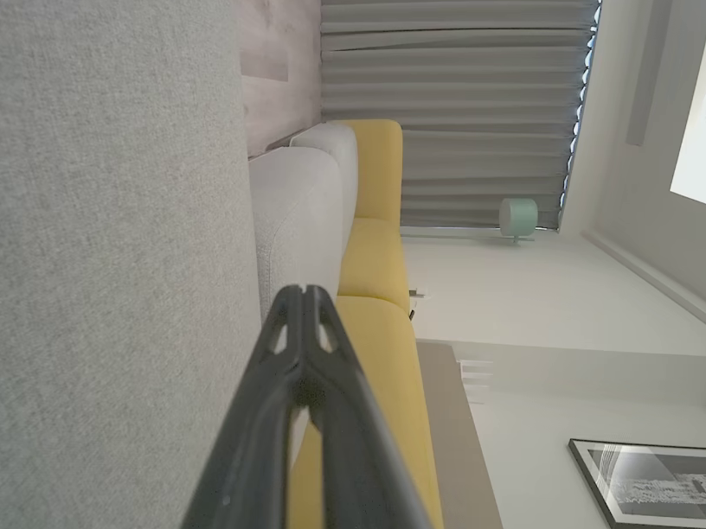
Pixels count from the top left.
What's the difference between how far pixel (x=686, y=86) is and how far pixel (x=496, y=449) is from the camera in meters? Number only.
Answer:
0.63
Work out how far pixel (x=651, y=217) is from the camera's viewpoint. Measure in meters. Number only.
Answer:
2.66
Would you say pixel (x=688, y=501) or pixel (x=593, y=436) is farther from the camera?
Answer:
pixel (x=593, y=436)
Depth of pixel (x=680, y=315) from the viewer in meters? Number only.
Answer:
2.29
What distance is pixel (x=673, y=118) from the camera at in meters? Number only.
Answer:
2.48
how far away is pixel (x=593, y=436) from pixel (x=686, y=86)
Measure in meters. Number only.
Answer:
1.90
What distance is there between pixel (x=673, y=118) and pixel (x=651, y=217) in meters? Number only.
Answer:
0.56
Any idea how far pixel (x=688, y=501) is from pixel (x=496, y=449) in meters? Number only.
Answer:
0.63
